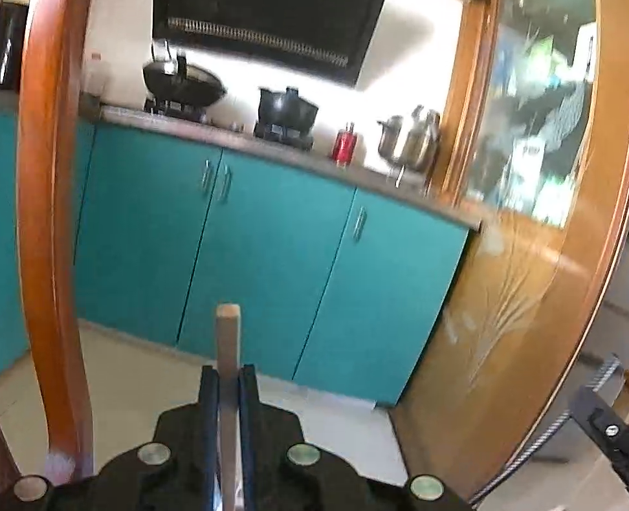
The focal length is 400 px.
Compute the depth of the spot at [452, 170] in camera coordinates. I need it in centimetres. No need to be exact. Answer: 159
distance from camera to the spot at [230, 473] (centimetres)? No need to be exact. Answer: 11
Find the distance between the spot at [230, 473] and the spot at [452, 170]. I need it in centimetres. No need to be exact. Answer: 166
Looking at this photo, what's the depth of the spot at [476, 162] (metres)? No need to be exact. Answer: 1.43
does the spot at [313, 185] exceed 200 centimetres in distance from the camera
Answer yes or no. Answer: no
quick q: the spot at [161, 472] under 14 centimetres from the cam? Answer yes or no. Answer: yes
